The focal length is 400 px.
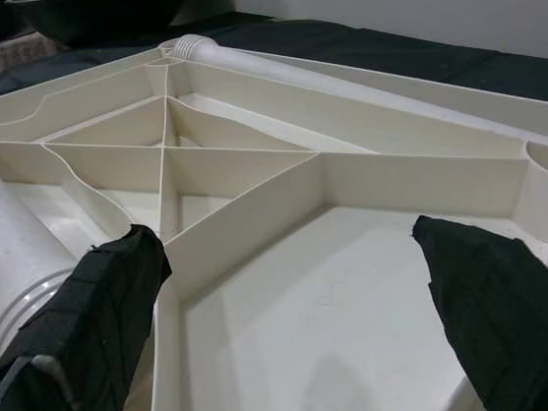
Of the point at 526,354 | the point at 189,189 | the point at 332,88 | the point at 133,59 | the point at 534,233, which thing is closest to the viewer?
the point at 526,354

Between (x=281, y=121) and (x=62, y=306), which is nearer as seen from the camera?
(x=62, y=306)

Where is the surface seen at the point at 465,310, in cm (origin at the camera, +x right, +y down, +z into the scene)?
(3.7, 2.0, 7.9)

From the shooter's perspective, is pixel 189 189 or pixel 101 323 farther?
pixel 189 189

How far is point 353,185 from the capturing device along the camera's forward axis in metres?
0.225

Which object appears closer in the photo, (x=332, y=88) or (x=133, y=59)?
(x=332, y=88)

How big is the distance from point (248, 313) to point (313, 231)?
0.062m

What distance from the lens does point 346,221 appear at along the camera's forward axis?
0.715 feet

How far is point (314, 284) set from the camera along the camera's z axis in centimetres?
18.7

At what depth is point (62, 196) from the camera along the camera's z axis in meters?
0.257

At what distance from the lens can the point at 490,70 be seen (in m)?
0.400

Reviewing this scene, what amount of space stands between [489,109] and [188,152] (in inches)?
7.44

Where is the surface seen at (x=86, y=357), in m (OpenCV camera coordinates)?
(-0.030, 0.024, 0.063)

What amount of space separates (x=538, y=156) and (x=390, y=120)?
0.088 m

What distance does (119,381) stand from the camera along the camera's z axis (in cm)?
7.5

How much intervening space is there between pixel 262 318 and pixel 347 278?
0.145 feet

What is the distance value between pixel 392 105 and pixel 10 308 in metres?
0.239

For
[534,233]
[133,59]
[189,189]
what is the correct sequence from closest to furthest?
1. [534,233]
2. [189,189]
3. [133,59]

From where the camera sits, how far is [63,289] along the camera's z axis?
0.223 ft

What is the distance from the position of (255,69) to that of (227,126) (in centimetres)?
10.0

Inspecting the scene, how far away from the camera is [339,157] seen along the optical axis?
0.221 meters

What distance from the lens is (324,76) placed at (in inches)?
12.32

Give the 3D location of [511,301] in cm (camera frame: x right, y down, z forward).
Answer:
(3.9, 1.6, 6.5)
